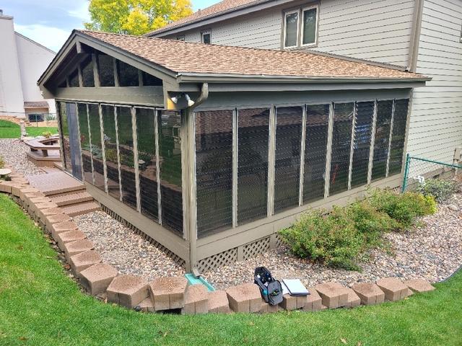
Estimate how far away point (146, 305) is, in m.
3.629
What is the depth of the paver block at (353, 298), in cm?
430.9
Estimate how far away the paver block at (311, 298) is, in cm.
415.6
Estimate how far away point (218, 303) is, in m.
3.812
